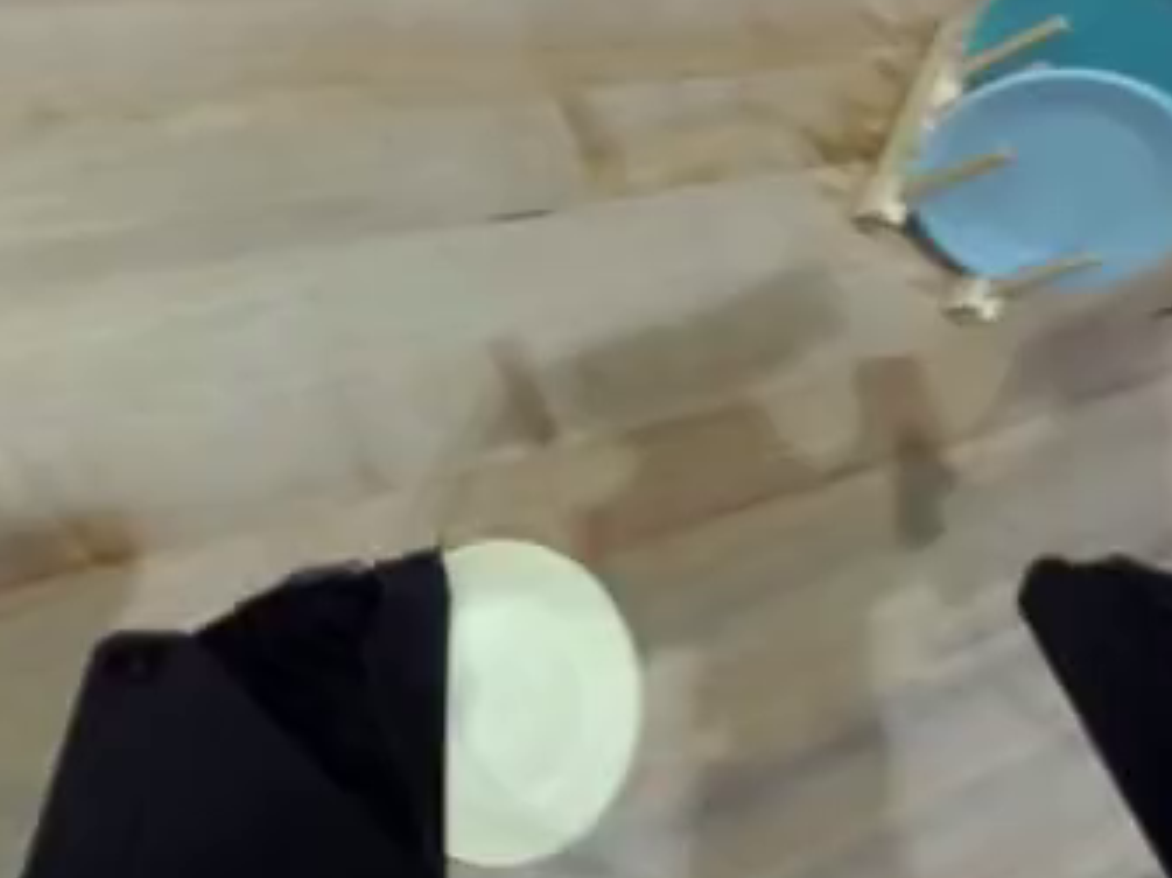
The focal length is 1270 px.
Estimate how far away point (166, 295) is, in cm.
42.3
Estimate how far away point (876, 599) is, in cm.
55.6
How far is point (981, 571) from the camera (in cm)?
58.8
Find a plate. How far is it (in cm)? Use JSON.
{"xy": [540, 697], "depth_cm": 46.6}
